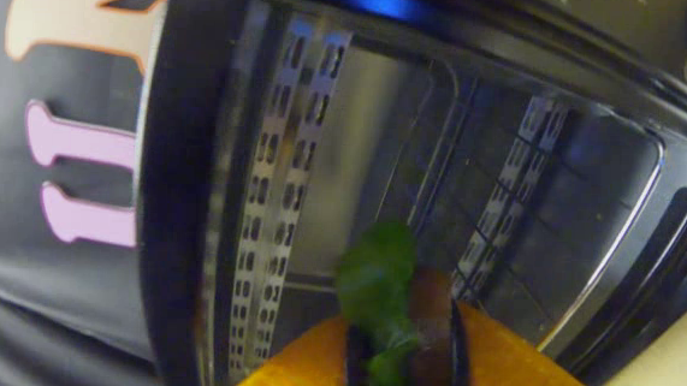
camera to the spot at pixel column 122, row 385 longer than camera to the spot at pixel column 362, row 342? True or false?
True
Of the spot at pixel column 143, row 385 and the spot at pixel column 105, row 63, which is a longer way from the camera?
spot at pixel column 143, row 385
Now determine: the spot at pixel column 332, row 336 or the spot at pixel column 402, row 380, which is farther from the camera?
spot at pixel column 332, row 336
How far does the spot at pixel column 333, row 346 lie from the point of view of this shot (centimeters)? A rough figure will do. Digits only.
11
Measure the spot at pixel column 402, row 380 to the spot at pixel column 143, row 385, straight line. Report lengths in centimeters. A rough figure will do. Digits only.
93
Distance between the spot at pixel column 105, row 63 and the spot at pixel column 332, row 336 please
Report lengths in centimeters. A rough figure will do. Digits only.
57
